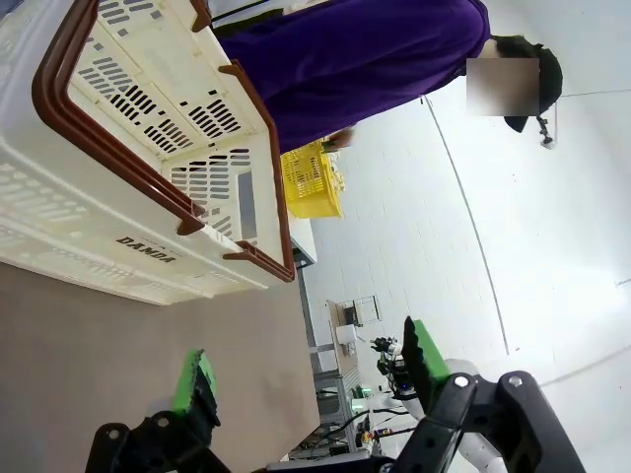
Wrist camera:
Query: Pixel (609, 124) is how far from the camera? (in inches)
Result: I'd estimate 128.0 in.
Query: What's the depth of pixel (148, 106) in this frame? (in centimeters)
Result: It's about 42.4 cm away.
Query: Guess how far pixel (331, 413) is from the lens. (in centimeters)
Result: 255.1 cm.
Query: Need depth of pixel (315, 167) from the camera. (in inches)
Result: Depth: 54.1 in.
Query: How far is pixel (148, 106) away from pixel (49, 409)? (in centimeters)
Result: Roughly 39.6 cm in a straight line.
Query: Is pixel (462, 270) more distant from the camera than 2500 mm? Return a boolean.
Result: true
